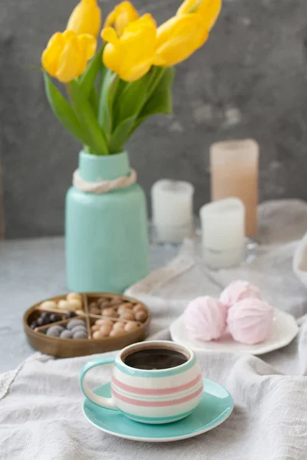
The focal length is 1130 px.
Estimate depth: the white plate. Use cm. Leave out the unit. 135
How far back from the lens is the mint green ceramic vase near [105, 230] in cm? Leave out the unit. 154
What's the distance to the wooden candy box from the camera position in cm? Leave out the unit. 141
